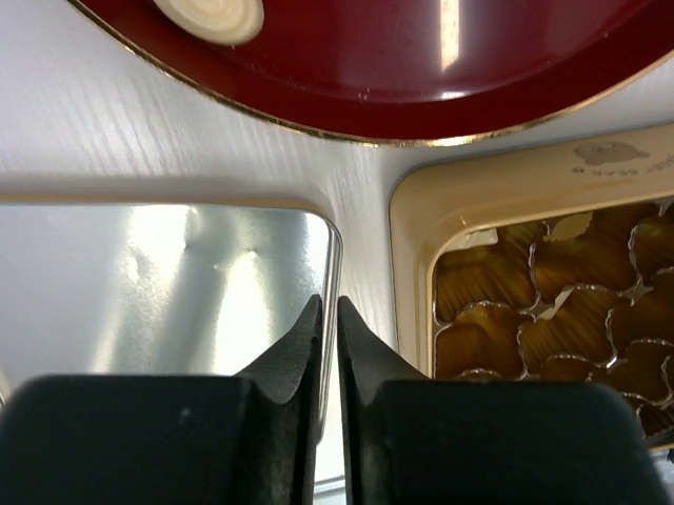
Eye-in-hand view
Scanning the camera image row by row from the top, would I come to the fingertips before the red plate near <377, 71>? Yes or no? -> no
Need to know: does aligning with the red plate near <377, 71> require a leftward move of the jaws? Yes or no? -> no
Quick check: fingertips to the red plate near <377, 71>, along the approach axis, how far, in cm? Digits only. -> 7.4
